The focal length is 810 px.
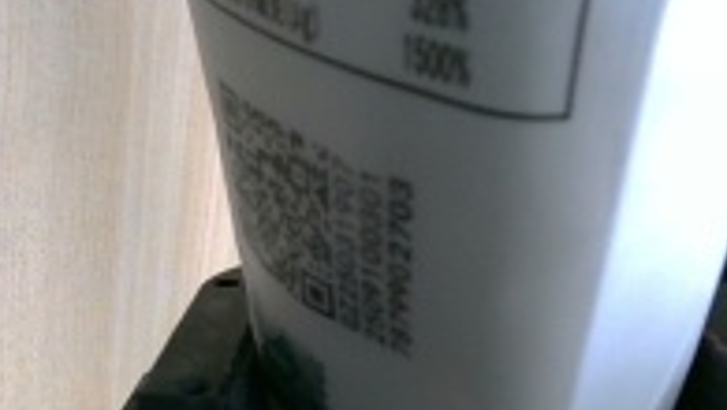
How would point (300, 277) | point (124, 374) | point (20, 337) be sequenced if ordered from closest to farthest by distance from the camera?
point (300, 277)
point (20, 337)
point (124, 374)

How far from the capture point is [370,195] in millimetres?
59

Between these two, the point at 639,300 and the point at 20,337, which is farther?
the point at 20,337

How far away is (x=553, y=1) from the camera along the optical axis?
0.05 metres

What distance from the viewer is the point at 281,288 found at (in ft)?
0.24

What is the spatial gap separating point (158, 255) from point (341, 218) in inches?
6.84

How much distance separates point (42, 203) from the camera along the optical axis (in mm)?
193

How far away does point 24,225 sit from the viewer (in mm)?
191

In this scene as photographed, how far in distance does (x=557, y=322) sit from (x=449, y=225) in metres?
0.01

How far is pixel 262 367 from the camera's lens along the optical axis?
0.272 feet

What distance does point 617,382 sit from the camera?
63mm

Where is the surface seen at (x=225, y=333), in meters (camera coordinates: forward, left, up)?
(0.085, 0.014, -0.014)

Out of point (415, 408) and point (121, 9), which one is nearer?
point (415, 408)

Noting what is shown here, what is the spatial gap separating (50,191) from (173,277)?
0.161 ft

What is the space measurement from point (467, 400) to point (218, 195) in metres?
0.19

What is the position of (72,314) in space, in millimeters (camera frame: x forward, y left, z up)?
(207, 74, -28)

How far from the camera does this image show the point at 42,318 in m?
0.20

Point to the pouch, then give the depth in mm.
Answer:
(456, 199), 55 mm
